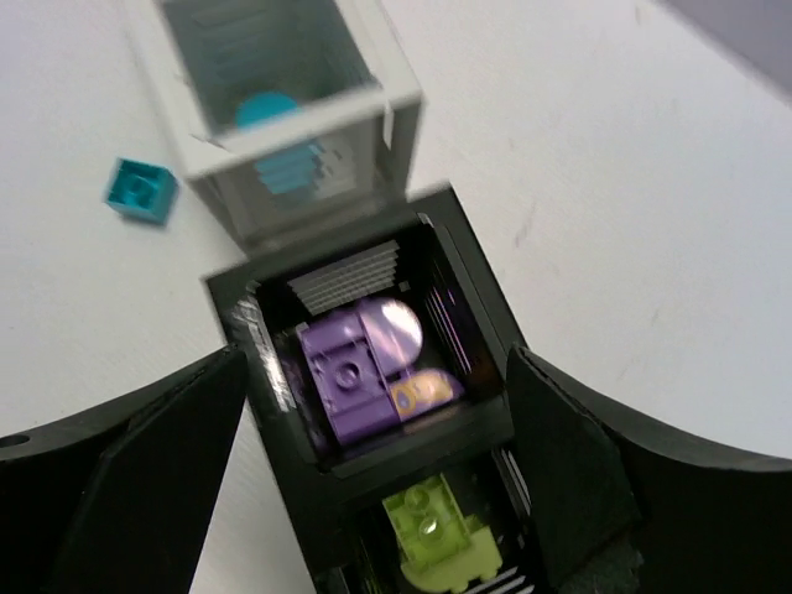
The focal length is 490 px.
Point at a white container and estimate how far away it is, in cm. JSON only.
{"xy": [210, 55], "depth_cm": 25.0}
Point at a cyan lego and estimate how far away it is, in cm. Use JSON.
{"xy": [141, 194], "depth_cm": 31.1}
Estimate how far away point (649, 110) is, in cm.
36.4
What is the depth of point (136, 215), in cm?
31.6
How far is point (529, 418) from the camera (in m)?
0.126
